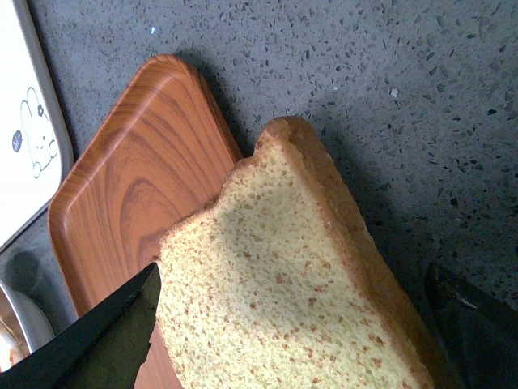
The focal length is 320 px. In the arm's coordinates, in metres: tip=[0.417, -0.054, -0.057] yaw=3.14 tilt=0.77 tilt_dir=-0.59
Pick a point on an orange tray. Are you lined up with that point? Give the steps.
Orange tray: pixel (160, 156)
Going straight down, the gripper lands at: (290, 267)
Error right in the picture ~ -0.107 m
Error up in the picture ~ 0.035 m
Picture right, in the arm's axes = (cos(yaw), sin(yaw)) = (cos(3.14), sin(3.14)) = (-1.000, 0.002)
Picture up, in the arm's axes = (-sin(yaw), cos(yaw)) = (-0.002, -1.000)
Move = error right * picture right + error up * picture up = -0.107 * (-1.000, 0.002) + 0.035 * (-0.002, -1.000) = (0.107, -0.035) m
New position = tip + move = (0.417, -0.054) + (0.107, -0.035) = (0.524, -0.089) m
Length of the move = sqrt(0.107**2 + (-0.035)**2) = 0.113 m
Lined up (within 0.02 m)? 0.113 >= 0.02, so no
